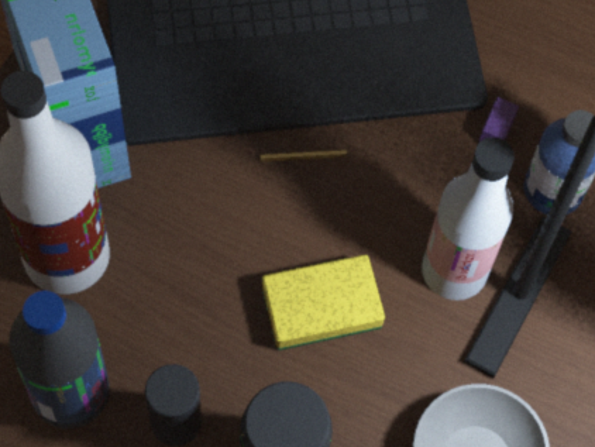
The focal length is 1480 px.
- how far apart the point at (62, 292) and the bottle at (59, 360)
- 0.19 meters
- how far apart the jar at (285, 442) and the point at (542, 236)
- 0.26 meters
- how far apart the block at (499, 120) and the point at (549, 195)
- 0.09 meters
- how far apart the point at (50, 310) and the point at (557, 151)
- 0.46 meters
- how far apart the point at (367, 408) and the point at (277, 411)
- 0.15 meters
